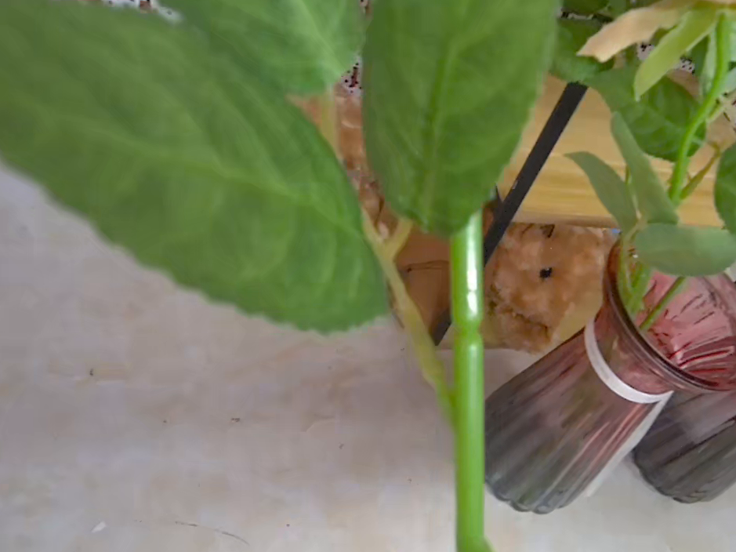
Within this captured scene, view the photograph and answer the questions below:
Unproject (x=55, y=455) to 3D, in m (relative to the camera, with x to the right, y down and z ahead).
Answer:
(-0.196, 0.111, 0.372)

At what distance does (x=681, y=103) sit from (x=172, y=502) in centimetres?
36.3

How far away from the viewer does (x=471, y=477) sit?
0.264 feet

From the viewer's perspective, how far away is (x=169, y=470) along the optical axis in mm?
377

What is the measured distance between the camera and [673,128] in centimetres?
20.0

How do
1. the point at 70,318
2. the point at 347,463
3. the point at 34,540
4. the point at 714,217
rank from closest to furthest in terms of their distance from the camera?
the point at 714,217 < the point at 34,540 < the point at 347,463 < the point at 70,318

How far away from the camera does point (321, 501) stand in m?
0.38

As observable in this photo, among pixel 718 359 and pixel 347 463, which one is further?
pixel 347 463

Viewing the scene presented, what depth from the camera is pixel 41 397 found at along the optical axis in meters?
0.39

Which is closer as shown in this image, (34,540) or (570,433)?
(570,433)

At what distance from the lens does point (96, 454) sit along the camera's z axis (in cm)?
37.6

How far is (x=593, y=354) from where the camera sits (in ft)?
0.96

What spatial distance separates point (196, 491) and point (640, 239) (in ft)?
1.04

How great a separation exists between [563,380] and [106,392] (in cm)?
31.4

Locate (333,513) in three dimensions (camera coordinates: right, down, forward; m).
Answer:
(-0.023, 0.161, 0.376)

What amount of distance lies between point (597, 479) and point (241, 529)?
0.849 ft

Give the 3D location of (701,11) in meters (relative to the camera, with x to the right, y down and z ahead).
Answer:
(0.098, -0.072, 0.149)

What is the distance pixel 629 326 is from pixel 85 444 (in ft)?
1.15

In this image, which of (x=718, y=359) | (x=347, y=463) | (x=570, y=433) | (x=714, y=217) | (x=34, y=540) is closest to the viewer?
(x=714, y=217)

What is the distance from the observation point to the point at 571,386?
313mm

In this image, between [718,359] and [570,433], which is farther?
[570,433]

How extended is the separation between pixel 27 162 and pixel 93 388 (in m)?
0.39

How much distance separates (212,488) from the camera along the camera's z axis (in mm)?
373
